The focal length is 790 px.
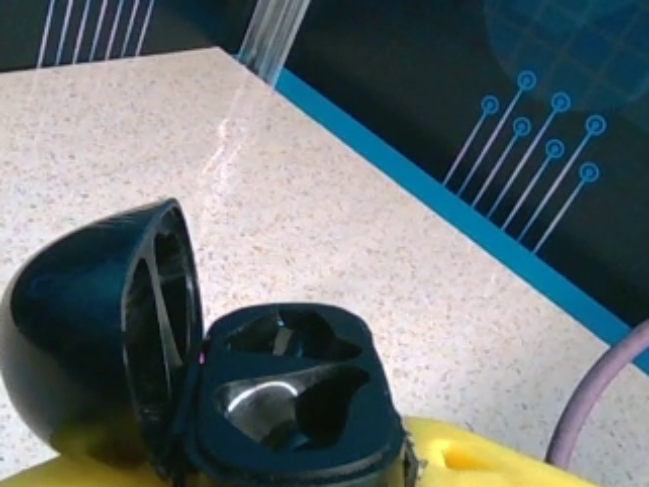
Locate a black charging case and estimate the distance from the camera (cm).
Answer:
[292,401], 8.0 cm

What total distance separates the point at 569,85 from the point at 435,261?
0.655 feet

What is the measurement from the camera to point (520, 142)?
737 millimetres

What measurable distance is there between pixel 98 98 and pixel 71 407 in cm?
63.0

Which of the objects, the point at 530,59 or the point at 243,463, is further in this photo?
the point at 530,59

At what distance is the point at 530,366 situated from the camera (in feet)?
1.979

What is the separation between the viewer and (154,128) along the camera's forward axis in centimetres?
65.5

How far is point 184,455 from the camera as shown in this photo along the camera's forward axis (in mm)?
68

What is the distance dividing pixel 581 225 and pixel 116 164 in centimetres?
41.5

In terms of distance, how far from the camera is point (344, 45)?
0.824 metres

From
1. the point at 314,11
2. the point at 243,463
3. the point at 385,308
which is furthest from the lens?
the point at 314,11

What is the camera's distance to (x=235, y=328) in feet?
0.295

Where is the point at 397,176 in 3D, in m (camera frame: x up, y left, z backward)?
(0.066, -0.071, -0.778)

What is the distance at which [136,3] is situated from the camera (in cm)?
69.8

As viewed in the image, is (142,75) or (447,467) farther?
(142,75)

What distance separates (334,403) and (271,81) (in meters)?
0.811

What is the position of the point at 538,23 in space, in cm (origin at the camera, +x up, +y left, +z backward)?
(19.7, -19.1, -69.6)

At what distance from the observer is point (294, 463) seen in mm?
66
